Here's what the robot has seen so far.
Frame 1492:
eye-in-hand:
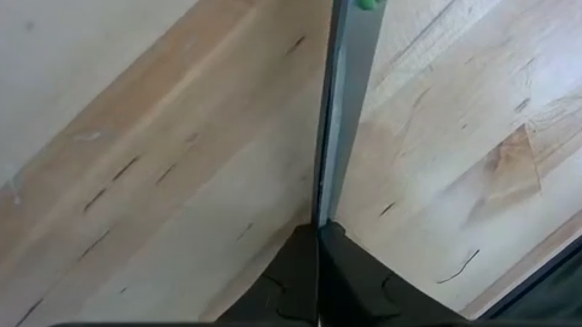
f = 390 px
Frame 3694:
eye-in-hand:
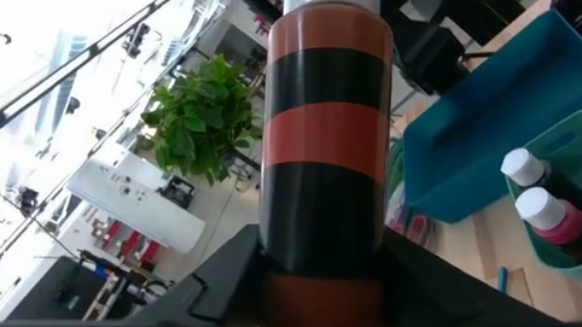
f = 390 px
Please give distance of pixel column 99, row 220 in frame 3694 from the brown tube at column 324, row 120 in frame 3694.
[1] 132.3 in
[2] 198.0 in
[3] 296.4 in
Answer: [2] 198.0 in
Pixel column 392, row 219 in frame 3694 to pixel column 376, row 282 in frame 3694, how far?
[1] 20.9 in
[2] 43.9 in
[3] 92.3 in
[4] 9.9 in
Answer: [1] 20.9 in
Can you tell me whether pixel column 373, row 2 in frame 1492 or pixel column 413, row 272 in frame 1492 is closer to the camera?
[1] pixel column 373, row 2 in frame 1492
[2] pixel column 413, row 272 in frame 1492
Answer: [1] pixel column 373, row 2 in frame 1492
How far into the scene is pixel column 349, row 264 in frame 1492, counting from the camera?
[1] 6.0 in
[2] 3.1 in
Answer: [2] 3.1 in
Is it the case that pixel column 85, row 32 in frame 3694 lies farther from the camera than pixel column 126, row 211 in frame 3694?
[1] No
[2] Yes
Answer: [1] No
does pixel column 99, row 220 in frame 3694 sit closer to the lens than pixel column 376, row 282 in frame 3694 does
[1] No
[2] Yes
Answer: [1] No
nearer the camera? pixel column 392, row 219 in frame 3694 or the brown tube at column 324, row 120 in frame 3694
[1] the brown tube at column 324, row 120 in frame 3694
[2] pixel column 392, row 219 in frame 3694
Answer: [1] the brown tube at column 324, row 120 in frame 3694
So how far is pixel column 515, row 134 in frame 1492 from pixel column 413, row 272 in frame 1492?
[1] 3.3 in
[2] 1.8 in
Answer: [2] 1.8 in
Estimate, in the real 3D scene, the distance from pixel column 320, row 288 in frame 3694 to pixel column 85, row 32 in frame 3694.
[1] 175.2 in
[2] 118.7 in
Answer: [1] 175.2 in
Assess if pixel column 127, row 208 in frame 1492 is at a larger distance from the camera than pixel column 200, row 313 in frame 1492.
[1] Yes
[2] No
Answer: [2] No
